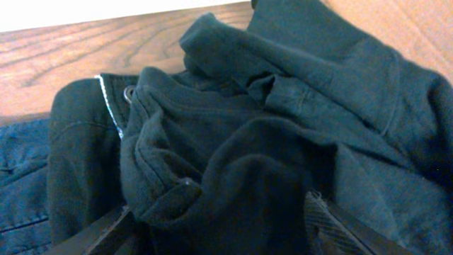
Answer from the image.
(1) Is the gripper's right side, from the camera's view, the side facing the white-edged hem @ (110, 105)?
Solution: no
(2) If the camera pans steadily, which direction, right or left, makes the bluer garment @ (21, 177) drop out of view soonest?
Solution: right
